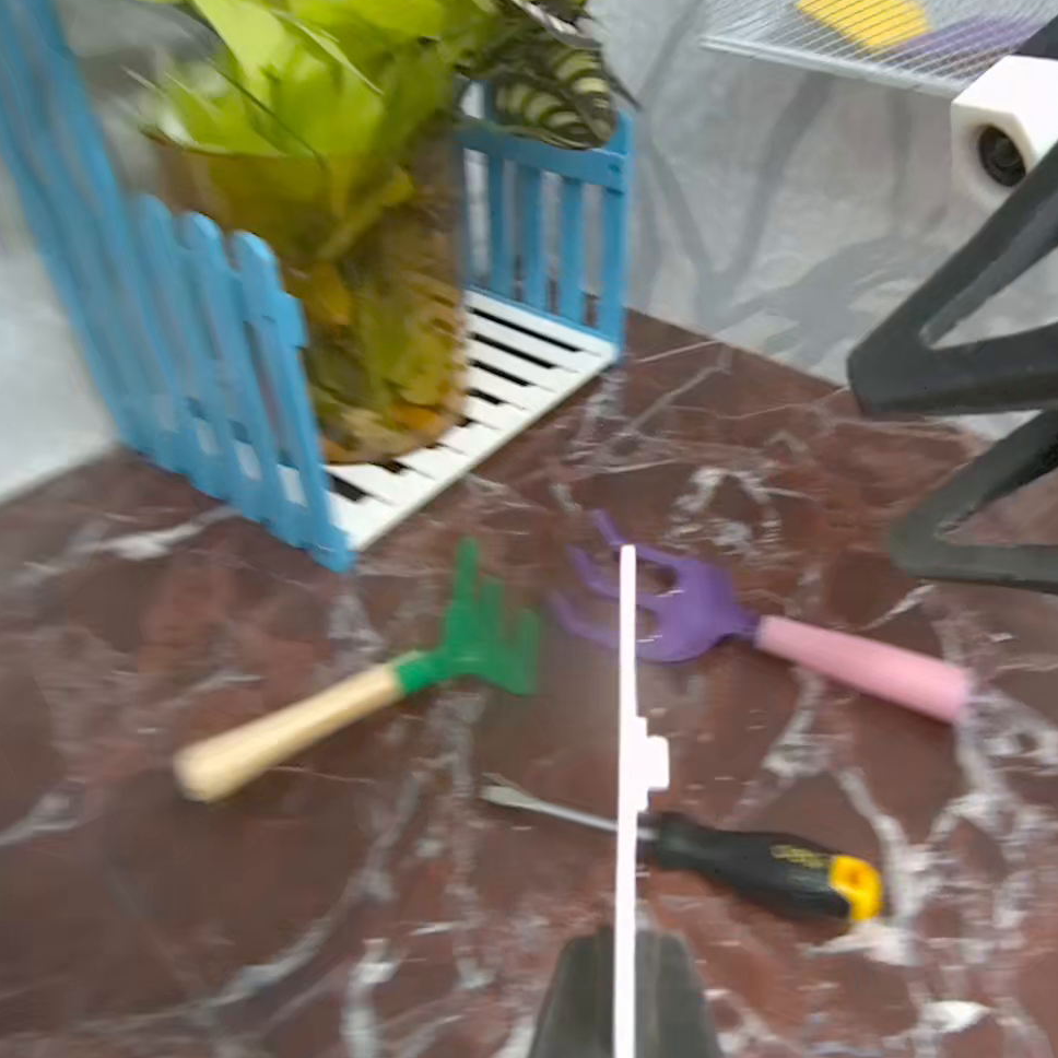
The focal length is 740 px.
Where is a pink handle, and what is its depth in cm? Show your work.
Position in the image: (901, 677)
Endpoints: (760, 625), (965, 699)
Size in pixels = sqrt((965 - 760)^2 + (699 - 625)^2) = 218 px
Real size: about 10.2 cm
Distance from the camera = focal length * real size / size in pixels = 740 * 10.2 / 218 = 34.6 cm
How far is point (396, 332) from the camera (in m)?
0.437
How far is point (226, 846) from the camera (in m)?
0.298
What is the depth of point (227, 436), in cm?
40.6
